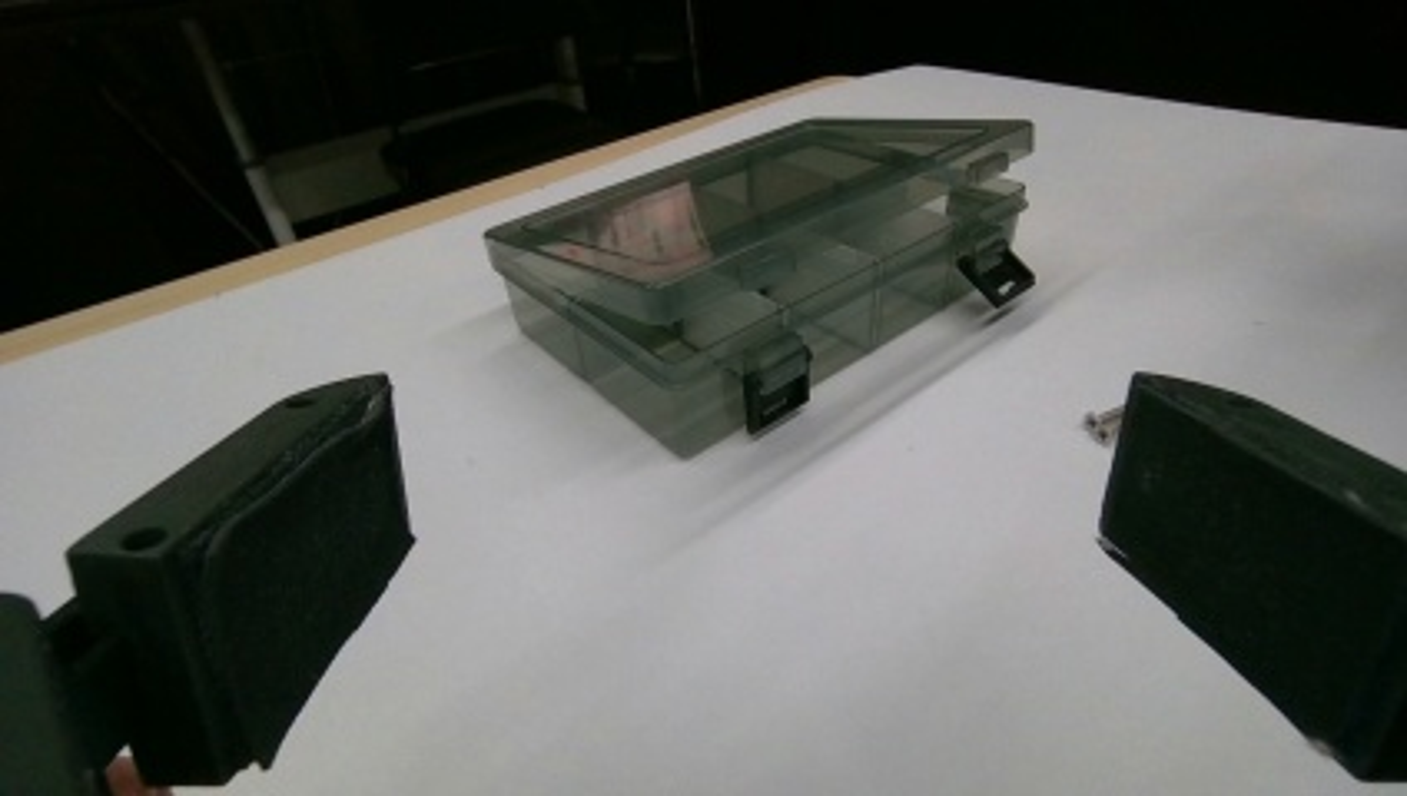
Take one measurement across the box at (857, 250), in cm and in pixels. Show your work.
Real size ≈ 20.7 cm
Endpoints: (555, 354), (1023, 193)
Apparent size = √((1023 − 555)² + (354 − 193)²) = 495 px
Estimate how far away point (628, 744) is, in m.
0.17
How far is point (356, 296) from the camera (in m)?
0.37
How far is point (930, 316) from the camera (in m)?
0.31
